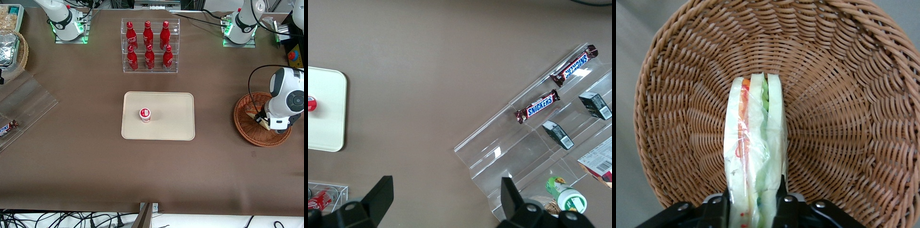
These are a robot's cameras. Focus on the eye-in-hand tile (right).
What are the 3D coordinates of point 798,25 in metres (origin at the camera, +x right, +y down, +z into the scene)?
(0.028, -0.088, 0.177)

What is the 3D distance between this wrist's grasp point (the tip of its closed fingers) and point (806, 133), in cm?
7.7

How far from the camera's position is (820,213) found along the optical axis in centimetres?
10.1

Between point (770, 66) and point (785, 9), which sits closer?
point (785, 9)

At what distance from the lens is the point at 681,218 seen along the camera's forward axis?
0.100 meters

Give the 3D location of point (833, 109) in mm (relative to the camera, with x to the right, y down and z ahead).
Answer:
(67, -8, 194)

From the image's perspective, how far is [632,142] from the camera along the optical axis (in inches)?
11.35

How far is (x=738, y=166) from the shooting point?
0.132m

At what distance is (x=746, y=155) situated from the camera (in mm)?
134

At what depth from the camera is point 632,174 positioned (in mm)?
299

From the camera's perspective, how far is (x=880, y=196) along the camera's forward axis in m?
0.171

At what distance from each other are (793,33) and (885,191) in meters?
0.176

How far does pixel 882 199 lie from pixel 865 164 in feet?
0.121

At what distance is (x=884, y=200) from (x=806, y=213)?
0.105 meters

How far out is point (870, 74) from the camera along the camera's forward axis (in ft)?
0.544

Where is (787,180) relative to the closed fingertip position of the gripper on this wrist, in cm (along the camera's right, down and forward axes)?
(3.0, 1.2, 2.3)

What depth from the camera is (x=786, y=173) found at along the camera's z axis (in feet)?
0.540

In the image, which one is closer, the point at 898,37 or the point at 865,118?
the point at 898,37

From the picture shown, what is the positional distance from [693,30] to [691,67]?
0.046m

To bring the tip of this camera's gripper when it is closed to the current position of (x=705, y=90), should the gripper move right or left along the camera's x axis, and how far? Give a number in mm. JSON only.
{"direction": "left", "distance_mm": 68}

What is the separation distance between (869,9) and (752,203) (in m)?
0.161

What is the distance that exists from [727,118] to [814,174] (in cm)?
12.5

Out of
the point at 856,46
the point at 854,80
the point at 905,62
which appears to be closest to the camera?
the point at 905,62

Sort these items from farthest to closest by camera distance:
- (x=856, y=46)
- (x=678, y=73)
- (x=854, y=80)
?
(x=678, y=73)
(x=854, y=80)
(x=856, y=46)

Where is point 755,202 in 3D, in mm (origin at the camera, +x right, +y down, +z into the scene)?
(-9, 57, 123)

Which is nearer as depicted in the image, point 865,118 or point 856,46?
point 856,46

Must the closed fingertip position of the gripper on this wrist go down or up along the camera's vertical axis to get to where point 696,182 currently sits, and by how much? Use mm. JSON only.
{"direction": "down", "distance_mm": 35}
